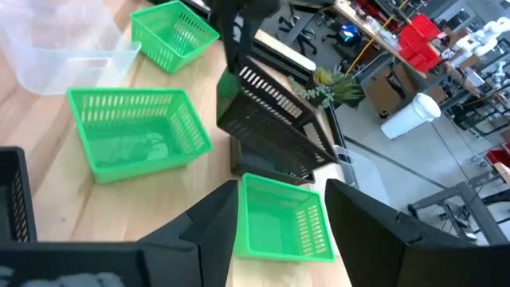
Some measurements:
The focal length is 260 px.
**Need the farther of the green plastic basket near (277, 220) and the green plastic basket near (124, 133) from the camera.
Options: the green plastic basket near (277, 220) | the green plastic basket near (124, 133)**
the green plastic basket near (277, 220)

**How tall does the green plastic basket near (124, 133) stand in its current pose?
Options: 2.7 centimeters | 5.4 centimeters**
5.4 centimeters

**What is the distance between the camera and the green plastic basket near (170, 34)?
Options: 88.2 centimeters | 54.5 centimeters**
54.5 centimeters

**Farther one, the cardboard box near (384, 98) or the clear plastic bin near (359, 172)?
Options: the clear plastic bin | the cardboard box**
the cardboard box

